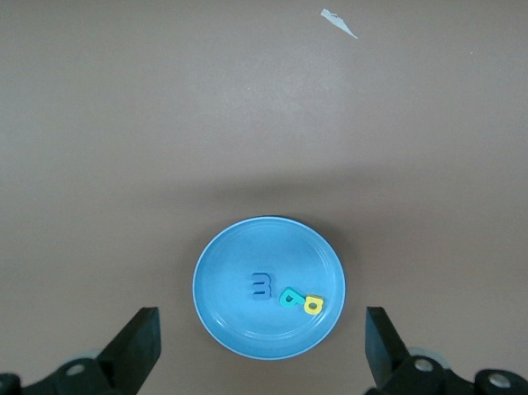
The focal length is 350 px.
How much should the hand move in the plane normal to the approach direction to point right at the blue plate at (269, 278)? It's 1.1 centimetres left and 9.1 centimetres down.
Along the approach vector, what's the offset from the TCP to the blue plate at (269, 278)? Something like 29.3 centimetres.
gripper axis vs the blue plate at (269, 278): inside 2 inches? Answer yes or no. no
